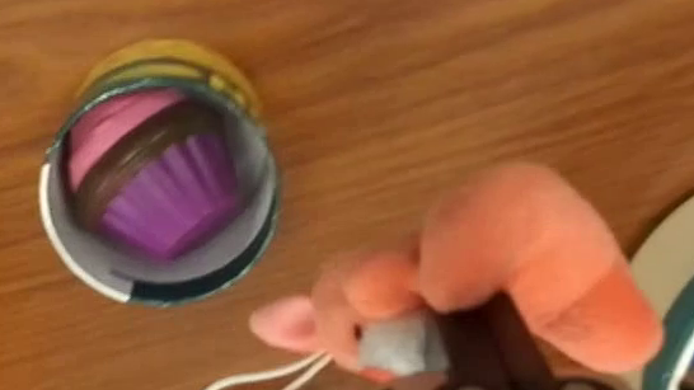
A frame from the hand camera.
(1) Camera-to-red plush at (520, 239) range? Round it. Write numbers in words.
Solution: Seventeen centimetres.
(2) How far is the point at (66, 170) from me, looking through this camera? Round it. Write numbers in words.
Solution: Twenty-five centimetres.
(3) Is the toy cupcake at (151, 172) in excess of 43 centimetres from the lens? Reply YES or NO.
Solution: NO.
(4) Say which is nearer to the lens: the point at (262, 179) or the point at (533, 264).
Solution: The point at (533, 264).
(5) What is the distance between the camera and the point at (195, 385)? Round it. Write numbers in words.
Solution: Thirty-three centimetres.
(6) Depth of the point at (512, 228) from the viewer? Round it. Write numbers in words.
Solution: Seventeen centimetres.
